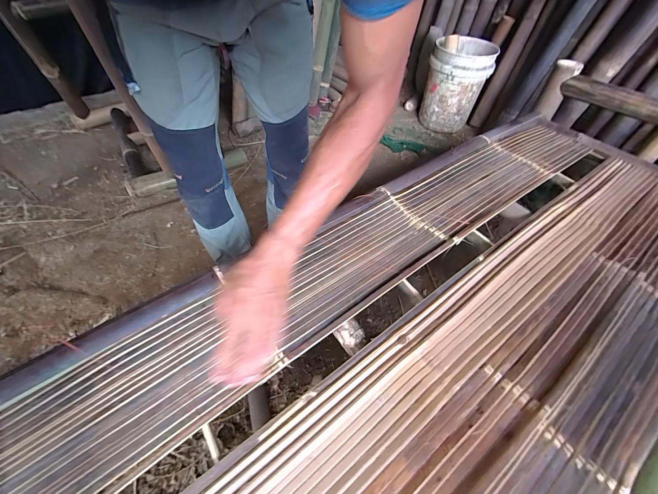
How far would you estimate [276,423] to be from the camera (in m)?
0.390

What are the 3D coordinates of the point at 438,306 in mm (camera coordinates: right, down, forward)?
(193, 104, 486)

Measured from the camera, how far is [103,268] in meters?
0.943

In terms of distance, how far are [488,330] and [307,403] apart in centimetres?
32.7

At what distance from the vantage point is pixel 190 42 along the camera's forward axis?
1.498ft

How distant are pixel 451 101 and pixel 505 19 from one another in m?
0.441

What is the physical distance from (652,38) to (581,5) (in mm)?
286

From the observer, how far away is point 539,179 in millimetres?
760

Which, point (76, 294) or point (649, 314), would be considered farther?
point (76, 294)

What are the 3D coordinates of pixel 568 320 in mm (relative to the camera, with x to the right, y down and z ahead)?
(416, 128, 480)

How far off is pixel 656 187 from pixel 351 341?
0.936 m

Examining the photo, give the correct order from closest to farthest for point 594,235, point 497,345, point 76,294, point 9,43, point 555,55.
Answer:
point 497,345 → point 594,235 → point 76,294 → point 555,55 → point 9,43

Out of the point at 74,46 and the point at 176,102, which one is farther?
the point at 74,46

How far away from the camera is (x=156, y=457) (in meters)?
0.370

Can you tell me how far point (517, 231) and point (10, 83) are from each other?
2294mm

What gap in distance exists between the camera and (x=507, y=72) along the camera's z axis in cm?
132.3

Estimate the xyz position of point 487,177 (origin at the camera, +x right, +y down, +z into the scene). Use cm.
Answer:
(42.5, -18.6, 74.1)

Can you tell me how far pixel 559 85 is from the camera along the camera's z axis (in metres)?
0.885

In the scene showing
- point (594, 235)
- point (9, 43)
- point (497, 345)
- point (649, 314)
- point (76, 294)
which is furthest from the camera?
point (9, 43)

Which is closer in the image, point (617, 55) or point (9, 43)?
point (617, 55)

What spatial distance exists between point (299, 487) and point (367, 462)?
9.1 centimetres

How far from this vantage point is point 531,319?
1.616 feet

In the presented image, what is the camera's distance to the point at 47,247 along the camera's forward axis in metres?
0.992
